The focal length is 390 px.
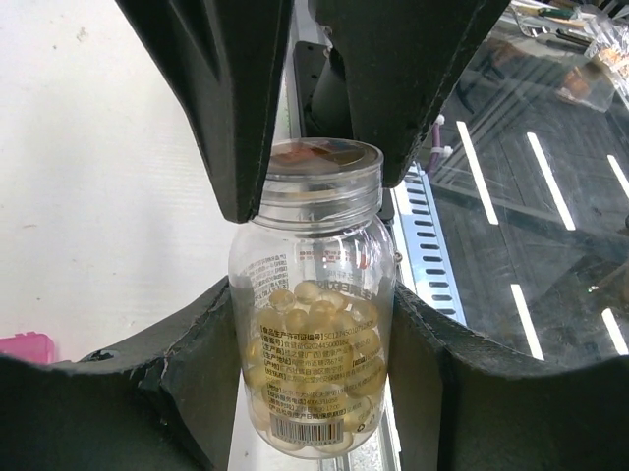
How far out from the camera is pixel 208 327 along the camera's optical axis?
95 millimetres

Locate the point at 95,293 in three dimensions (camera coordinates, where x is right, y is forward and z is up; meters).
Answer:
(-0.127, 0.222, -0.032)

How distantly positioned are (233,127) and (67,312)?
0.199m

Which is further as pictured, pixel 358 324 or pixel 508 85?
pixel 508 85

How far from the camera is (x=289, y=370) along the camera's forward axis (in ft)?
0.348

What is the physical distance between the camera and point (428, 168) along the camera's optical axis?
14.15 inches

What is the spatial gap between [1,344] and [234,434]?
4.82 inches

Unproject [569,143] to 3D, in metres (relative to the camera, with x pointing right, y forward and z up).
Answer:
(0.303, 0.453, 0.114)

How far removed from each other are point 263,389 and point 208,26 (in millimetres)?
94

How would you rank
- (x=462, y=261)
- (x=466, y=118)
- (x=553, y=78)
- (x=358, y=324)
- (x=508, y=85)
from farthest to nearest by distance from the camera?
(x=553, y=78)
(x=508, y=85)
(x=466, y=118)
(x=462, y=261)
(x=358, y=324)

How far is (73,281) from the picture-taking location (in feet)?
0.727

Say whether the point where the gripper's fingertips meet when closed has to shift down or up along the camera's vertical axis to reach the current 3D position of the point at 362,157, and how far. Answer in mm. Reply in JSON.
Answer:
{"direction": "up", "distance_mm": 38}

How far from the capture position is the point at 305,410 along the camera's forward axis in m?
0.111

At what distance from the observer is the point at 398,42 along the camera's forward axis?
8.9 centimetres

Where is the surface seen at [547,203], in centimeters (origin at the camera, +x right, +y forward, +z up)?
(23.7, 38.9, 3.7)

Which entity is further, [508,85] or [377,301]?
[508,85]

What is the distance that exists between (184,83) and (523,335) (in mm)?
314

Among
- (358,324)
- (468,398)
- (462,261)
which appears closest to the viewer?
(468,398)

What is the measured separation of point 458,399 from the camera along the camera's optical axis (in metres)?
0.066

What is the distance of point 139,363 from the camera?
0.065m

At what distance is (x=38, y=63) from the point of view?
280mm

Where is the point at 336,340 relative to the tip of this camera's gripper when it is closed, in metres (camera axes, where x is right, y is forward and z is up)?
(0.006, -0.047, -0.009)

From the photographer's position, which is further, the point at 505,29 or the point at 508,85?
the point at 505,29

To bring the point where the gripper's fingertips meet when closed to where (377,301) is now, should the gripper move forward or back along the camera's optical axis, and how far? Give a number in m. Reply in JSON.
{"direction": "back", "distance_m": 0.040}

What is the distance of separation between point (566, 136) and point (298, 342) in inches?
19.43

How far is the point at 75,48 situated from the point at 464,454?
14.32 inches

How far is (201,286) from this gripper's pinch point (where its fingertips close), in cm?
11.8
